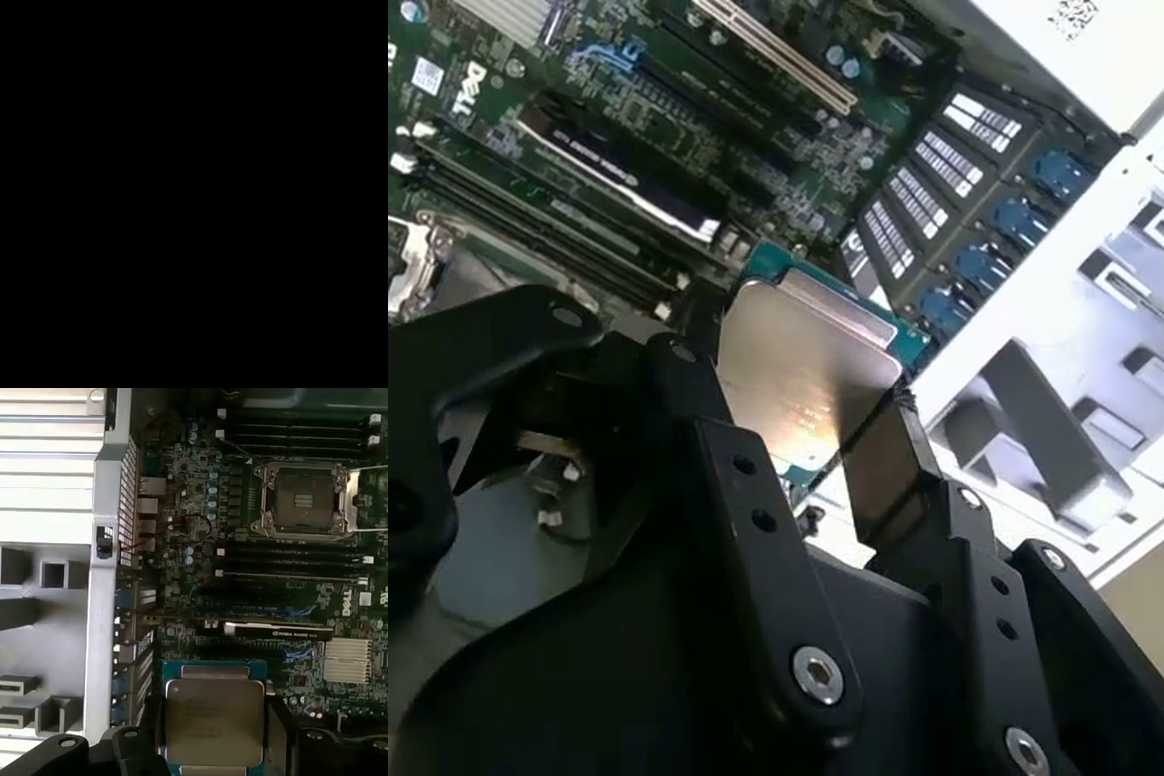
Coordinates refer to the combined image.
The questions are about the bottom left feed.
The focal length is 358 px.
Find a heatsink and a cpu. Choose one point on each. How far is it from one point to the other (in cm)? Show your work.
Heatsink: at (345, 659), depth ≈ 35.8 cm
Cpu: at (212, 721), depth ≈ 15.6 cm
Gap across the image ≈ 14.8 cm
Depth gap = 35.8 - 15.6 = 20.2 cm
Total distance = √(gap across the image² + depth gap²) = √(14.8² + 20.2²) = 25.0 cm
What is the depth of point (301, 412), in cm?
35.5
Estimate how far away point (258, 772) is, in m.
0.157
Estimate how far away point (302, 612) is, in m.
0.362
